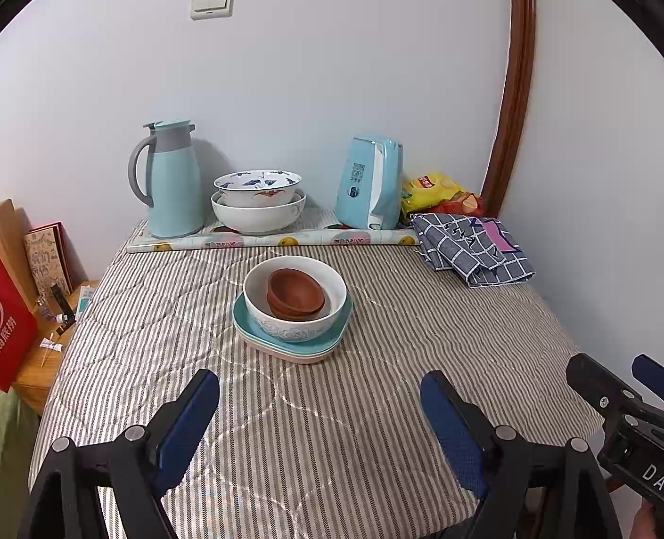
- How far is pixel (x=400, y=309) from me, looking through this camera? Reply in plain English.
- It's roughly 43.5 centimetres from the lens.
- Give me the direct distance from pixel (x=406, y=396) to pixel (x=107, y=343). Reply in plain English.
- Just about 40.2 centimetres.
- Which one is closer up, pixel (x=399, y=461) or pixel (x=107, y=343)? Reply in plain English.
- Pixel (x=399, y=461) is in front.
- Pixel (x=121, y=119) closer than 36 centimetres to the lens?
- no
